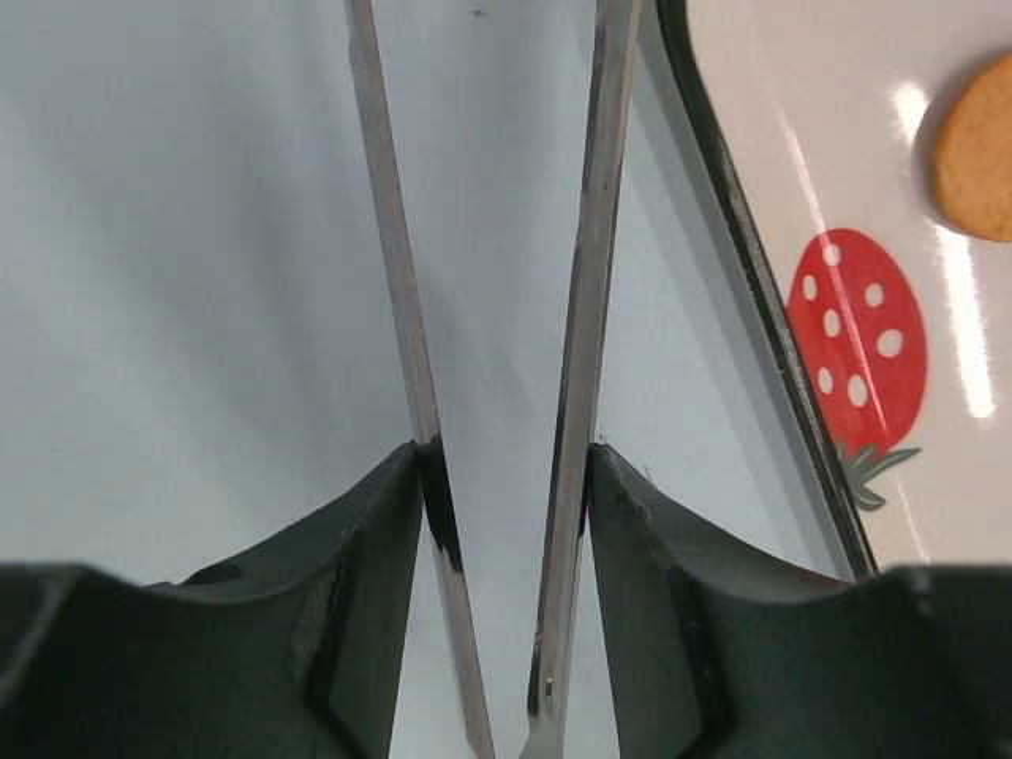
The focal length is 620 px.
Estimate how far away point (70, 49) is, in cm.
16.4
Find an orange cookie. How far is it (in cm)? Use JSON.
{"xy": [971, 157], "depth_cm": 14.7}
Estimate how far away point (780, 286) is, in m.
0.158
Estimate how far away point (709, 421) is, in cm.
18.4
